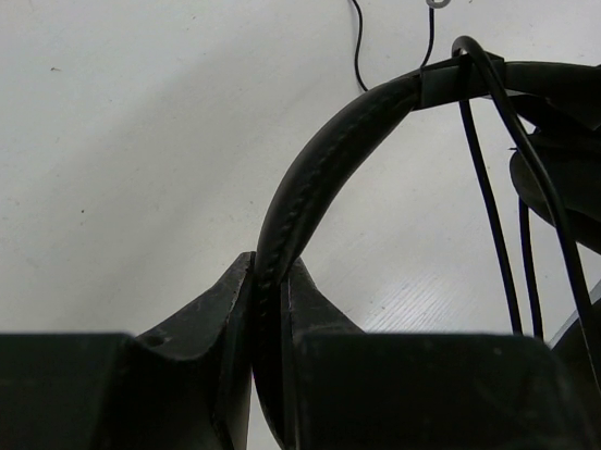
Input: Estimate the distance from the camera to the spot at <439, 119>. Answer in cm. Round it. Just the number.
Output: 45
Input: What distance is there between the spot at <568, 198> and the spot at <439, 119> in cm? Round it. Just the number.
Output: 34
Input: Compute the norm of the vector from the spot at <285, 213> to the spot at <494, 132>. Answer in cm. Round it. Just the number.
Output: 41
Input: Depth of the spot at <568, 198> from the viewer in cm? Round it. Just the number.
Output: 13
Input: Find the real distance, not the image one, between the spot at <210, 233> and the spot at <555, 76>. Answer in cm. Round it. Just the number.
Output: 32
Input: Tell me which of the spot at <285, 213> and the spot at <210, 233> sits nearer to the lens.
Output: spot at <285, 213>
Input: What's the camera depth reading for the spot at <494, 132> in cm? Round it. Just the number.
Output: 45
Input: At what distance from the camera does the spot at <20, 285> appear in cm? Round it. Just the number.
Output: 37
